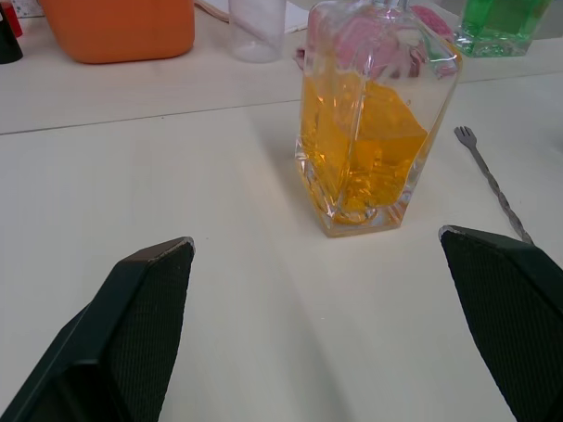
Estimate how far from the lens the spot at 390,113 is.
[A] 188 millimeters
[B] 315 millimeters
A
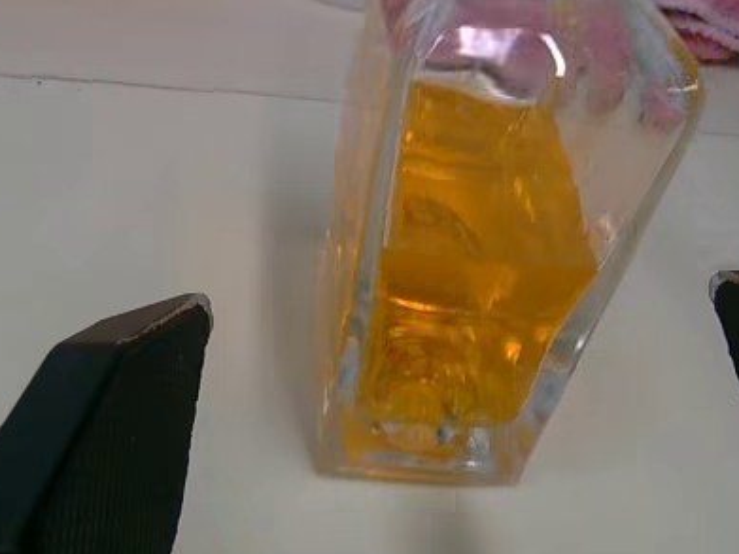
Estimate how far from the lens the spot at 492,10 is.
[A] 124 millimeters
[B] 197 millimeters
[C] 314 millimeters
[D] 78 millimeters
A
